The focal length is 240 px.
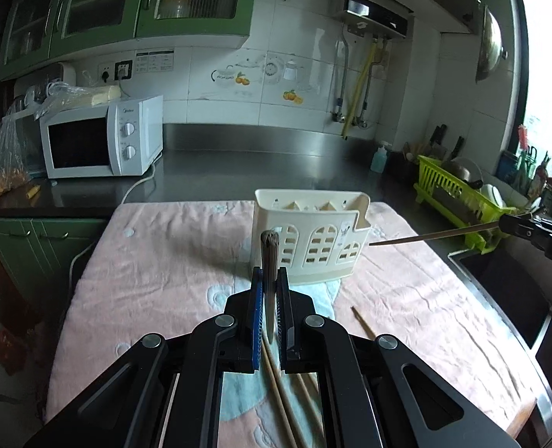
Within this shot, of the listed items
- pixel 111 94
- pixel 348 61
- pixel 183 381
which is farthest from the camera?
pixel 348 61

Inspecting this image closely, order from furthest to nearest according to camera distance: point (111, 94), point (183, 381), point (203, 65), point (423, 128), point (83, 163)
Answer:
point (423, 128)
point (203, 65)
point (111, 94)
point (83, 163)
point (183, 381)

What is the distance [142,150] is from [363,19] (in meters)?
1.02

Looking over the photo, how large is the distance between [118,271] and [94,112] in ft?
1.77

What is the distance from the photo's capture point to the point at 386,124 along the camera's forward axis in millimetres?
1070

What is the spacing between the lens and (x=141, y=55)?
0.70 meters

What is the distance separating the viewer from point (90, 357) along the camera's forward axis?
0.20 m

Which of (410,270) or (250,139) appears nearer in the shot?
(410,270)

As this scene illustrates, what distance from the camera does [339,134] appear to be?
1.14 meters

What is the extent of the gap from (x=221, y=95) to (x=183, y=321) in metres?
0.94

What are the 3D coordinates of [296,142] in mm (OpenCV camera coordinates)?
(99, -392, 1096)

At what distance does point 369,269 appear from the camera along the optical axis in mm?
445

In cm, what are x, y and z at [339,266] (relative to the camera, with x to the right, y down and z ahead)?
(11.0, 7.5, 39.9)

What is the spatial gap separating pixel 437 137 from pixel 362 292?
3.504ft

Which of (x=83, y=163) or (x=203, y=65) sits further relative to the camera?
(x=203, y=65)

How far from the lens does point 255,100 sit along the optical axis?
37.66 inches

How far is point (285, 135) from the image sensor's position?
3.499 ft

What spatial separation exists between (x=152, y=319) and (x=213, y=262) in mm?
154

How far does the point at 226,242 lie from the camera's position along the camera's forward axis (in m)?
0.46

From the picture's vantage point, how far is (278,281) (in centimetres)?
11.1

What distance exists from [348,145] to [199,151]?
75.0 centimetres

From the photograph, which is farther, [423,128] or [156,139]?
[423,128]

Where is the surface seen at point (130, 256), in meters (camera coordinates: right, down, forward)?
(-0.266, 0.063, 0.374)
